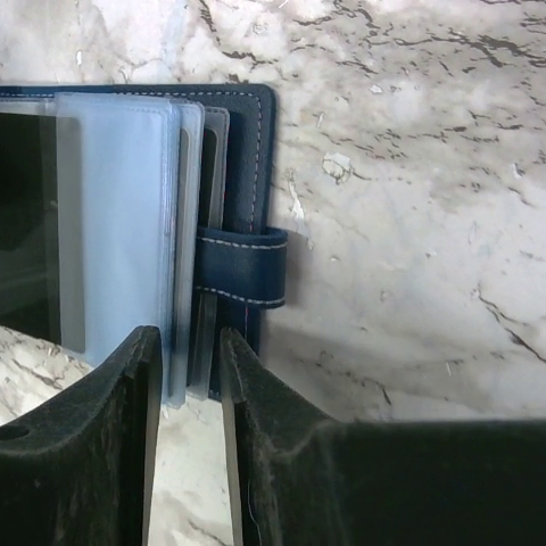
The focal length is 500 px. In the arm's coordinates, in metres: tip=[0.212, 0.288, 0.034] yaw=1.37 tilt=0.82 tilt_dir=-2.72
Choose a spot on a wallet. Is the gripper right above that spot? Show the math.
Wallet: pixel (212, 264)
Going straight down, the gripper lands at: (207, 328)
Offset right in the image ≈ 0.005 m
Offset up in the image ≈ 0.021 m
Image right, in the arm's axes = (cos(yaw), sin(yaw)) = (cos(1.37), sin(1.37)) = (0.199, 0.980)
Image up, in the arm's axes = (-sin(yaw), cos(yaw)) = (-0.980, 0.199)
Move = offset right × image right + offset up × image up = 0.005 × (0.199, 0.980) + 0.021 × (-0.980, 0.199) = (-0.020, 0.009) m
Goal = tip + move = (0.212, 0.288) + (-0.020, 0.009) = (0.192, 0.297) m
Length of the move = √((-0.020)² + 0.009²) = 0.022 m
Lined up (within 0.02 m)? 0.022 ≥ 0.02, so no
